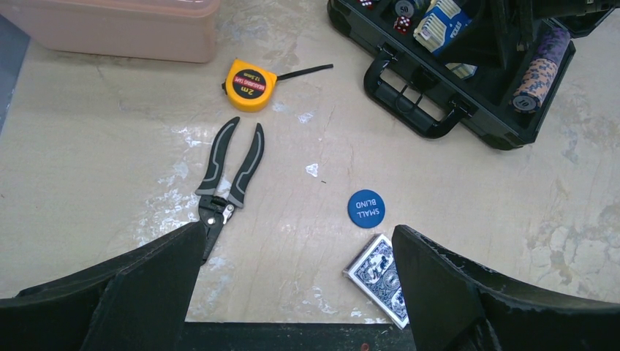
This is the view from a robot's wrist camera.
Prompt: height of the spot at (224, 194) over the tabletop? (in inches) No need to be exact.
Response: 0

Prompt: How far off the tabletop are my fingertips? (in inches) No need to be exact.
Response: 9

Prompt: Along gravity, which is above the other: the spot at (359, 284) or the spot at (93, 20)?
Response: spot at (93, 20)

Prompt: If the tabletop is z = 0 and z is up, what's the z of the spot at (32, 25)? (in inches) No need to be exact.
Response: 2

